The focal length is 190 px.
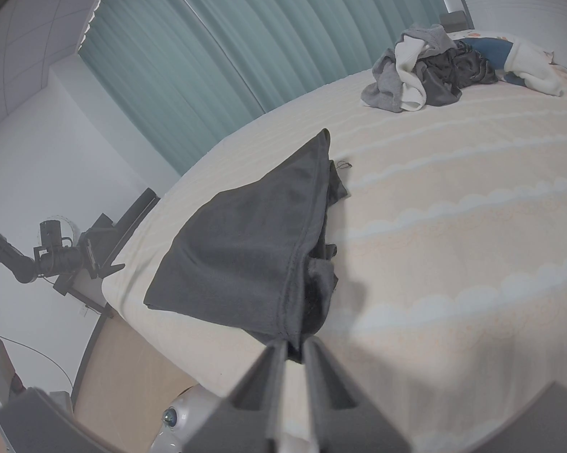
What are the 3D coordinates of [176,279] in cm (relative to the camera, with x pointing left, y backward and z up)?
(13.5, -21.1, -6.5)

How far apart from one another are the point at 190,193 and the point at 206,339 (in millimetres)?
592

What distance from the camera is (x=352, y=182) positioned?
20.4 cm

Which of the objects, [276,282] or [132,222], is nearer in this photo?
[276,282]

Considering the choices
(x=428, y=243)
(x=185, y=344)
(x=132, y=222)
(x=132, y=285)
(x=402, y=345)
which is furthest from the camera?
(x=132, y=222)

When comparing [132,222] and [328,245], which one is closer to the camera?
[328,245]

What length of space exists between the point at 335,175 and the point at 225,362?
207 millimetres

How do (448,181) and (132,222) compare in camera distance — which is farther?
(132,222)

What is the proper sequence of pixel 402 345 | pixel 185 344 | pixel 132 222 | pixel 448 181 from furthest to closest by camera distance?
pixel 132 222, pixel 185 344, pixel 448 181, pixel 402 345

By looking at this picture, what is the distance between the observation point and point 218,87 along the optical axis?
149.2 cm

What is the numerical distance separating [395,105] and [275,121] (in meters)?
0.604

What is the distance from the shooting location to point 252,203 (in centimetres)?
22.8

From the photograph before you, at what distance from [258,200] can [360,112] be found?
1.026 feet

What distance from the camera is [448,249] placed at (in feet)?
0.326

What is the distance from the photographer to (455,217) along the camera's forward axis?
11.0 centimetres

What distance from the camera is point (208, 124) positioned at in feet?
5.986

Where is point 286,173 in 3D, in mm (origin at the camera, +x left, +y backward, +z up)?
(-3, -226, 64)

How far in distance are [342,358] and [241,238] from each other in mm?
142

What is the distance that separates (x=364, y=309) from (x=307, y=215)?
0.093m

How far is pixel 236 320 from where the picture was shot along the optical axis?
0.132 metres

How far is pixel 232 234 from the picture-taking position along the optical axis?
206 millimetres

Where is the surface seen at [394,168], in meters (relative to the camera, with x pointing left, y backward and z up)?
(-0.121, -0.184, 0.066)

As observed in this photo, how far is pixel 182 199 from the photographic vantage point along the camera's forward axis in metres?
0.651
